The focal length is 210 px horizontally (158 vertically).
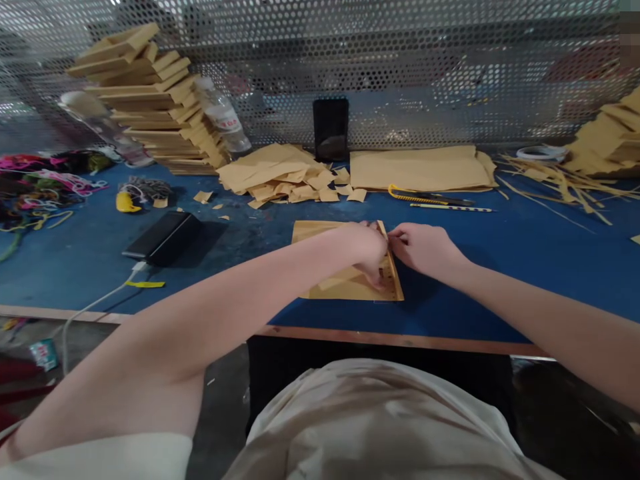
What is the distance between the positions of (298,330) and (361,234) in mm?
192

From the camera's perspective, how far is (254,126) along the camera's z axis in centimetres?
73.3

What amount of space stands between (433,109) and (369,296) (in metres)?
0.88

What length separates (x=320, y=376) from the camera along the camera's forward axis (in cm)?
38.0

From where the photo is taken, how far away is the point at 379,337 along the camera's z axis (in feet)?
0.91

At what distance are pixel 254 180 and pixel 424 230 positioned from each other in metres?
0.38

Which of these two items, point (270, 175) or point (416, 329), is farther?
point (270, 175)

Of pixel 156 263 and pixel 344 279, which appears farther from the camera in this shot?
pixel 156 263

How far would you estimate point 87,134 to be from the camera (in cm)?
60.3

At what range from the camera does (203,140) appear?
18.73 inches

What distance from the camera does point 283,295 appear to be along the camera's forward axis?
0.715 feet

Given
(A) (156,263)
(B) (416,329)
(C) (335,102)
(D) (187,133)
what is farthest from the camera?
(C) (335,102)

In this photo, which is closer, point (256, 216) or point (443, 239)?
point (443, 239)

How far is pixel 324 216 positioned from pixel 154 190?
1.349ft

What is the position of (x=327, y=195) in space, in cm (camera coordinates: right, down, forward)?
(1.7, -12.7, 46.2)

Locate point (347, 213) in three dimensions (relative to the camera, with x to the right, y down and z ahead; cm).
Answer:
(5.7, -7.2, 43.1)

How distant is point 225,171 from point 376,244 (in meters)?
0.44

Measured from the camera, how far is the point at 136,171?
611 mm

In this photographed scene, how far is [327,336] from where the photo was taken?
281 mm

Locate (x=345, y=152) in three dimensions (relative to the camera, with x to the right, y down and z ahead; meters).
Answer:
(0.069, -0.319, 0.592)

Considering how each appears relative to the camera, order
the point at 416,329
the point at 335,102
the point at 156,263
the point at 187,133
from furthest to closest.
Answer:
1. the point at 335,102
2. the point at 187,133
3. the point at 156,263
4. the point at 416,329

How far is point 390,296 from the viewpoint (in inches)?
12.12

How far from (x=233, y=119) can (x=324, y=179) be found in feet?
0.86
